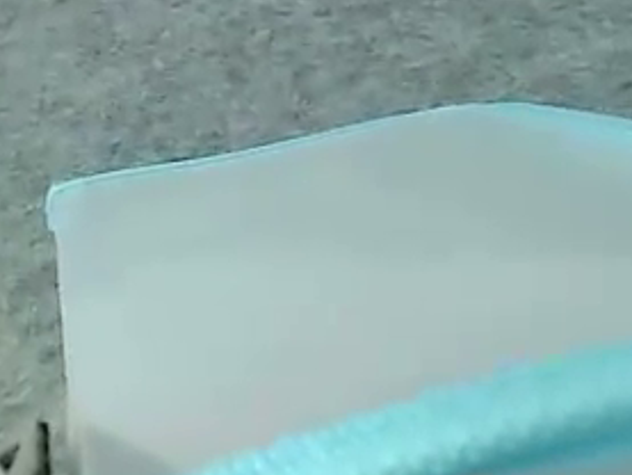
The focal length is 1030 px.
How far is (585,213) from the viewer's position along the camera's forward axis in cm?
25.9

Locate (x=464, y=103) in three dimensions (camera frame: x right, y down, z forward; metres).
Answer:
(0.044, -0.040, 0.325)

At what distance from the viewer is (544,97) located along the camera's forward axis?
322 mm

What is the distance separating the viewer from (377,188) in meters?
0.28

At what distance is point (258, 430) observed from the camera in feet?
0.70

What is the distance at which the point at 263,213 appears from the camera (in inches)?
10.80

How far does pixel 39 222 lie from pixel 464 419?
234mm

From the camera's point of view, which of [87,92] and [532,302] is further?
[87,92]

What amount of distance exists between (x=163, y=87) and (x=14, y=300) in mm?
101

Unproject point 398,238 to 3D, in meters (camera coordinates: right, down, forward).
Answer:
(0.020, 0.000, 0.257)

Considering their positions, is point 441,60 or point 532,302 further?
point 441,60

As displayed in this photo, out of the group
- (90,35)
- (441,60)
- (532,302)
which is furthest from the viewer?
(90,35)

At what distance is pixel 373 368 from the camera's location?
224 millimetres

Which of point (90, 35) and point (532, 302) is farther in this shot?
point (90, 35)

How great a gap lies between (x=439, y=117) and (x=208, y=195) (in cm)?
7.3

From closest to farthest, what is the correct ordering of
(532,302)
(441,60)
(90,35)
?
(532,302) < (441,60) < (90,35)

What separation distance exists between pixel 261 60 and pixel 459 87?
69 millimetres

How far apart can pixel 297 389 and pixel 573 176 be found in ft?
0.31

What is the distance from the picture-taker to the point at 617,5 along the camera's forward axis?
0.35 meters

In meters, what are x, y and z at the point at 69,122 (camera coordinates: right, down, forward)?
(-0.085, -0.040, 0.349)

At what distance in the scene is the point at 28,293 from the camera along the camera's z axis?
0.962 ft

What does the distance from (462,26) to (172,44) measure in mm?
101

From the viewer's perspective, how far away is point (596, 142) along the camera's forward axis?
0.936 ft
